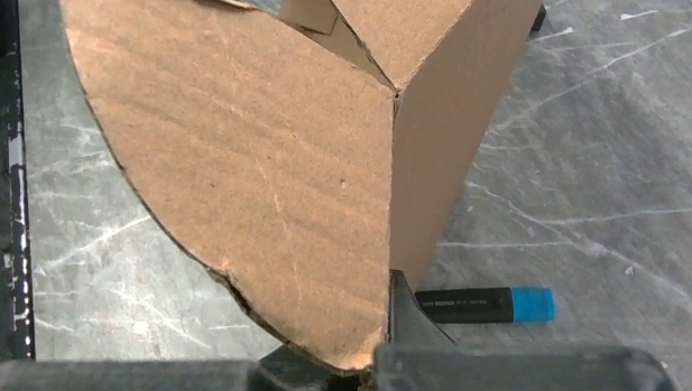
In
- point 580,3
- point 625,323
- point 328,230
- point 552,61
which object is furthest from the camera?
point 580,3

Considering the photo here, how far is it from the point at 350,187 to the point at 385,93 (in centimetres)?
2.3

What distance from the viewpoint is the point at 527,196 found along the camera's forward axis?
0.41m

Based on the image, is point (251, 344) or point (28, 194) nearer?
point (251, 344)

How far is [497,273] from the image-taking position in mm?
379

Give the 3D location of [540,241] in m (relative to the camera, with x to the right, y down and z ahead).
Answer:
(0.162, 0.038, 0.390)

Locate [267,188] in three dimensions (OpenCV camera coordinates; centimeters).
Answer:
(-1.2, -0.1, 7.8)

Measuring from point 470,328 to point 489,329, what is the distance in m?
0.01

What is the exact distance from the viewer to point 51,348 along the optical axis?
1.213 feet

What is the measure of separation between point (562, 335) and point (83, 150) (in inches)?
17.06

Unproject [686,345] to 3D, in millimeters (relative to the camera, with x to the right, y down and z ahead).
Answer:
(263, 116, 341)

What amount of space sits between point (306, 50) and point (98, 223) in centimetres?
38.5

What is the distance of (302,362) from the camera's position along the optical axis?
0.259 feet

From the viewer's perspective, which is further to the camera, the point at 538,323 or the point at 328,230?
the point at 538,323

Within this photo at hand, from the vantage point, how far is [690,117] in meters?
0.45

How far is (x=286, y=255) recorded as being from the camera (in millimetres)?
76

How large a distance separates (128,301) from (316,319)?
1.161 feet

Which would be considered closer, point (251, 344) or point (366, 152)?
point (366, 152)

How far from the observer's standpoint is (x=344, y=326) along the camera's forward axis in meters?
0.08

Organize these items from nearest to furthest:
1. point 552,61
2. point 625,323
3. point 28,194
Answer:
1. point 625,323
2. point 28,194
3. point 552,61

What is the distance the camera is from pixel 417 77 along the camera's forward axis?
0.11m

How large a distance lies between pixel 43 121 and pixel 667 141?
0.58 metres

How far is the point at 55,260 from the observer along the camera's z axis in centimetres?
40.4
